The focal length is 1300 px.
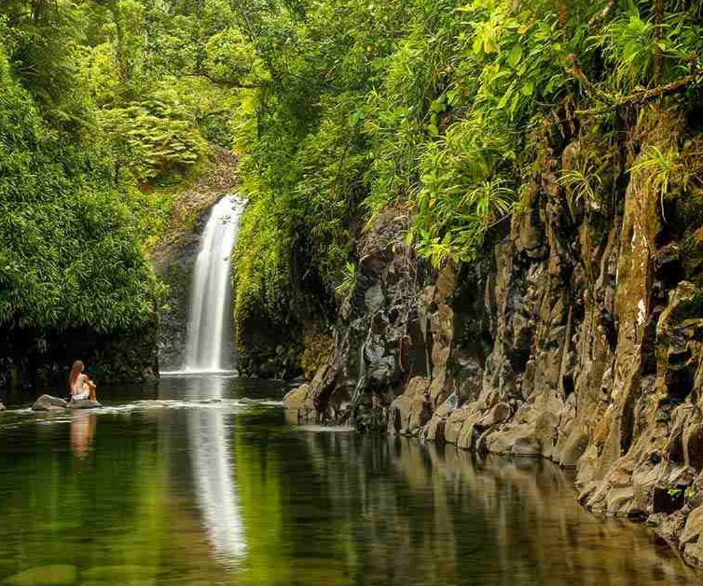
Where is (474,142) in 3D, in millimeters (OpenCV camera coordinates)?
(1575, -1924, 16625)

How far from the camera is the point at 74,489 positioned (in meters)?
13.3

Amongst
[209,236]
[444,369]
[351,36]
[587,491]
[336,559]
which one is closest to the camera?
[336,559]

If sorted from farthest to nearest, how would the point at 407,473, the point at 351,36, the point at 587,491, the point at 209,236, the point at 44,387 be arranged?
the point at 209,236 → the point at 44,387 → the point at 351,36 → the point at 407,473 → the point at 587,491

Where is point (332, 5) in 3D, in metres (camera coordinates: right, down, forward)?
(-0.41, -6.34, 28.73)

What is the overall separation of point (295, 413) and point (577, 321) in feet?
32.9

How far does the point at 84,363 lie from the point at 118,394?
228 inches

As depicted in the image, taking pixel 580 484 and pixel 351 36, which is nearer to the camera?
pixel 580 484

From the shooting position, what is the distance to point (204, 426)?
21.5 metres

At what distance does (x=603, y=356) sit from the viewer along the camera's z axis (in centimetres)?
1290

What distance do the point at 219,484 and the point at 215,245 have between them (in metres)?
31.7

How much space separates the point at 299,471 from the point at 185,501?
2620mm

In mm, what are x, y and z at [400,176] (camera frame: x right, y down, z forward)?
(791, -1881, 20953)

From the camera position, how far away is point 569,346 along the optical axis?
14.8 meters

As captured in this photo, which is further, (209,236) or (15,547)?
(209,236)

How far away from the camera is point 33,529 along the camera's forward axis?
35.2 ft

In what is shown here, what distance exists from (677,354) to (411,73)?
36.4 ft

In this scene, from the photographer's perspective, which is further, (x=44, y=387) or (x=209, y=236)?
(x=209, y=236)

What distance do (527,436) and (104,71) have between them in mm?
41200

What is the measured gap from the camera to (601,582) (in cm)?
834

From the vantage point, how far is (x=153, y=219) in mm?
43750

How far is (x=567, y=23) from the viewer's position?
1271 centimetres

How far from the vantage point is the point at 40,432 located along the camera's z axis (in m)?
20.8
